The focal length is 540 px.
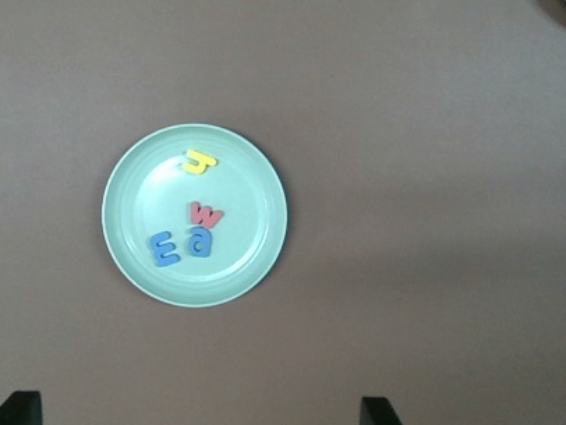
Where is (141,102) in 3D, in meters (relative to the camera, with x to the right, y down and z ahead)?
(-0.156, -0.121, 0.583)

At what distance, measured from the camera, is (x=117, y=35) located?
57.3 cm

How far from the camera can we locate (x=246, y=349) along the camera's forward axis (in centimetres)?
62.4

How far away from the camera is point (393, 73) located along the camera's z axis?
1.988ft

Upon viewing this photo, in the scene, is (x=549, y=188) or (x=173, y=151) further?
(x=549, y=188)

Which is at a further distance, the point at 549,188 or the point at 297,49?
the point at 549,188

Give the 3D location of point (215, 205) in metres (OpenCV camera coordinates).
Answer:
(-0.076, -0.008, 0.598)

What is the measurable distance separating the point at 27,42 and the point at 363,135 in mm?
381

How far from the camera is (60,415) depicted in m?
0.61

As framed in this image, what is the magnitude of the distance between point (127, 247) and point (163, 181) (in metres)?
0.08

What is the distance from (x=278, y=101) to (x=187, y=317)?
0.27 meters

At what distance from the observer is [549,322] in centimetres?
65.6

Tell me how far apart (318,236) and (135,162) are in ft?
0.72

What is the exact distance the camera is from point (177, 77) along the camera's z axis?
0.58 m

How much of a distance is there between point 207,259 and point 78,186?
0.17m

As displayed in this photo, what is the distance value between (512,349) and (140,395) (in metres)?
0.44

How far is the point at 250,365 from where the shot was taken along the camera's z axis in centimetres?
62.7

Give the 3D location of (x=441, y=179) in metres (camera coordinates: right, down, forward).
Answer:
(0.176, -0.037, 0.624)

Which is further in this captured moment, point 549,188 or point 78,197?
point 549,188

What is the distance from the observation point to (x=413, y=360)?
0.65m

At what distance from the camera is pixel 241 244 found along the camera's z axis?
0.60 meters
